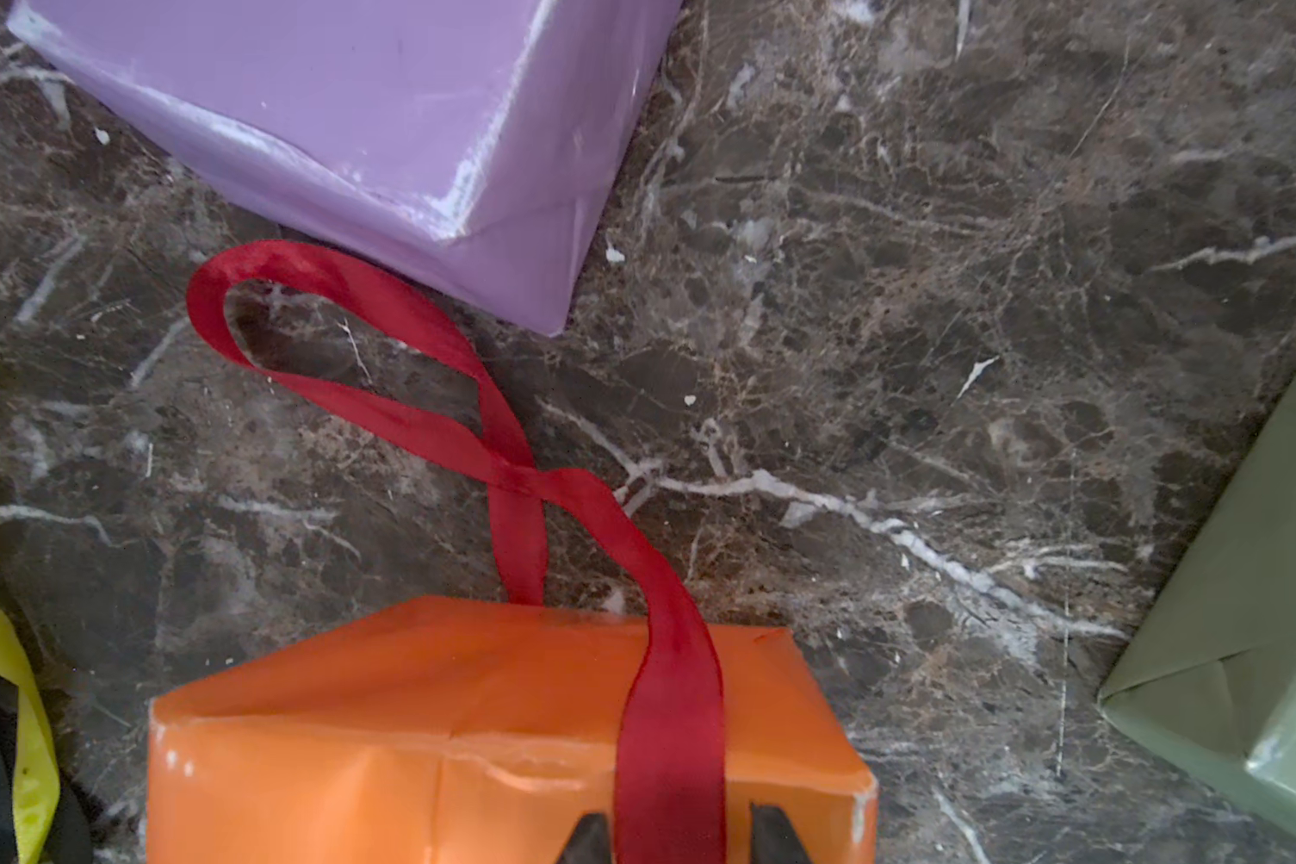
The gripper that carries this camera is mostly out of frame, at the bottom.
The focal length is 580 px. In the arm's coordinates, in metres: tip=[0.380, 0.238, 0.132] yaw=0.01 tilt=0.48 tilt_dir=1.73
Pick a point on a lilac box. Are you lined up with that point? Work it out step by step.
Lilac box: at (421, 129)
Going straight down, the gripper lands at: (684, 828)
Gap right in the picture ≈ -0.066 m
Gap up in the picture ≈ 0.136 m
Picture right, in the arm's axes = (cos(yaw), sin(yaw)) = (cos(0.01), sin(0.01)) = (1.000, 0.010)
Picture up, in the arm's axes = (-sin(yaw), cos(yaw)) = (-0.010, 1.000)
Move = gap right × picture right + gap up × picture up = -0.066 × (1.000, 0.010) + 0.136 × (-0.010, 1.000) = (-0.067, 0.135) m
Target = tip + move = (0.380, 0.238) + (-0.067, 0.135) = (0.313, 0.373) m
Length of the move = √((-0.067)² + 0.135²) = 0.151 m
Lined up (within 0.02 m)? 0.151 ≥ 0.02, so no
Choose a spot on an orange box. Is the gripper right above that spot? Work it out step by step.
Orange box: at (381, 771)
Going straight down, the gripper lands at: (684, 828)
Gap right in the picture ≈ -0.056 m
Gap up in the picture ≈ 0.007 m
Picture right, in the arm's axes = (cos(yaw), sin(yaw)) = (cos(0.01), sin(0.01)) = (1.000, 0.010)
Picture up, in the arm's axes = (-sin(yaw), cos(yaw)) = (-0.010, 1.000)
Move = gap right × picture right + gap up × picture up = -0.056 × (1.000, 0.010) + 0.007 × (-0.010, 1.000) = (-0.056, 0.006) m
Target = tip + move = (0.380, 0.238) + (-0.056, 0.006) = (0.324, 0.244) m
Length of the move = √((-0.056)² + 0.006²) = 0.056 m
Lined up (within 0.02 m)? 0.056 ≥ 0.02, so no
